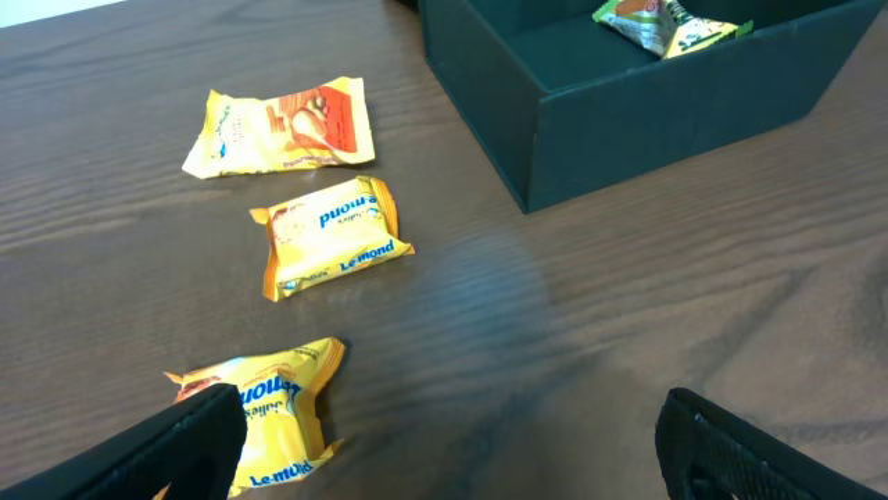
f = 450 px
Question: In the left-right direction, how far is the green packet at (652,21) from the fingers? (Unit: cm)
Answer: right 15.2

Question: In the left-right direction, how far is the yellow packet at (279,379) from the fingers? (Unit: cm)
Answer: left 6.9

Question: In the left-right direction, how far is the box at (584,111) from the fingers? (Unit: cm)
Answer: right 6.5

Question: How far should the end effector advance along its axis to be level with the green packet at (652,21)? (Unit: cm) Just the number.
Answer: 30.0

Question: Report the distance the yellow packet at (279,379) lies ahead of the fingertips along the gripper's heading. (Unit: cm) Just the number.
Answer: 7.4

